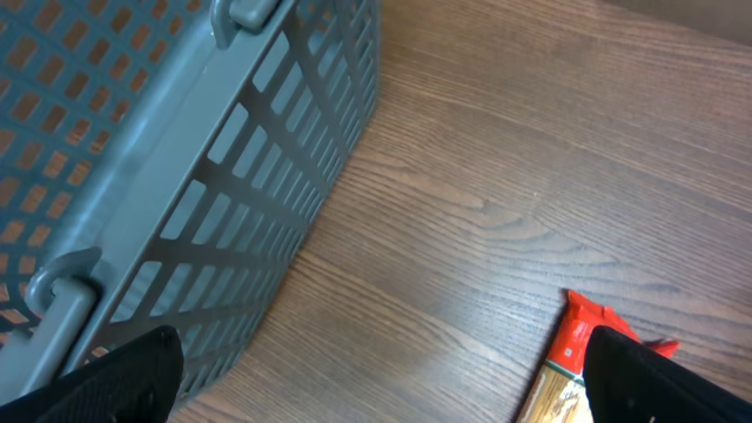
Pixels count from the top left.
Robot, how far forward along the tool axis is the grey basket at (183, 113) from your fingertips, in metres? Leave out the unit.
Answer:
0.069
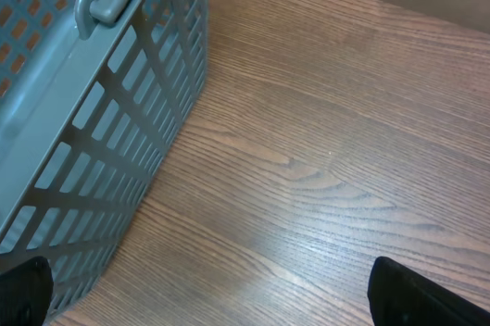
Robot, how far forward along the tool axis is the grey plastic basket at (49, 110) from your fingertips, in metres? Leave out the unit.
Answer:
0.055
